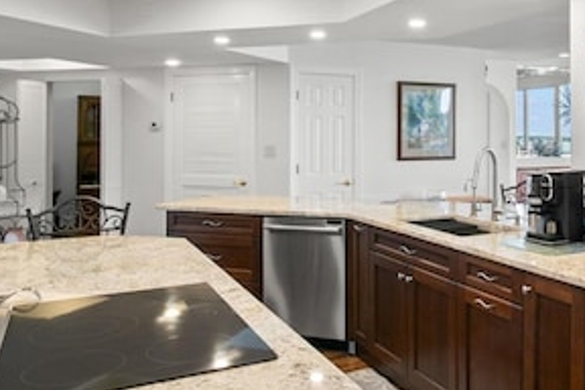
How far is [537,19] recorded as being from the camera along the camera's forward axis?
183 inches

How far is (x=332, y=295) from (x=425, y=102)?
10.9 ft

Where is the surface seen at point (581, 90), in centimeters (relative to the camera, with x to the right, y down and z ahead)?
(149, -53, 289)

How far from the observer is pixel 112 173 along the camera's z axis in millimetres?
7301

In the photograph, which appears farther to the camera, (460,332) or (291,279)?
(291,279)

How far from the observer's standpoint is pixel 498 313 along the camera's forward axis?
2.52 m

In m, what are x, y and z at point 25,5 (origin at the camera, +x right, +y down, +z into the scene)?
(-1.68, -1.25, 4.23)

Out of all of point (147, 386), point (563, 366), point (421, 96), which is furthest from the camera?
point (421, 96)

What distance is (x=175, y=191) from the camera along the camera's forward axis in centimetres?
702

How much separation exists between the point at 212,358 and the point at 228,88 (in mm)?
5454

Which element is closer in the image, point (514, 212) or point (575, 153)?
point (575, 153)

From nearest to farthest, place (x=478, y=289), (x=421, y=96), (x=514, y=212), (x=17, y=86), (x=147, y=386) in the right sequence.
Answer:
1. (x=147, y=386)
2. (x=478, y=289)
3. (x=514, y=212)
4. (x=421, y=96)
5. (x=17, y=86)

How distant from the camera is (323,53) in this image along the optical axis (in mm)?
6223

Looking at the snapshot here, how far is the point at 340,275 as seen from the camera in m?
3.99

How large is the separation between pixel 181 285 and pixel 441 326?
139 cm

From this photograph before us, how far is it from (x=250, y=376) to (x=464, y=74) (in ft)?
19.9

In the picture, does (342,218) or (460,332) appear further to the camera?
(342,218)

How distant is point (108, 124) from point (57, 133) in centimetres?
244

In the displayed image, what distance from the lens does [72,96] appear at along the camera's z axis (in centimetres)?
930

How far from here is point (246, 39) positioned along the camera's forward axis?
495 cm

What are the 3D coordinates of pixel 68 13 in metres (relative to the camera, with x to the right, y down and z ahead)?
(-1.54, -1.31, 4.59)

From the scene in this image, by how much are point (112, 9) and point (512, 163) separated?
4.94 meters

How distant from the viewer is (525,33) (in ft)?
17.7
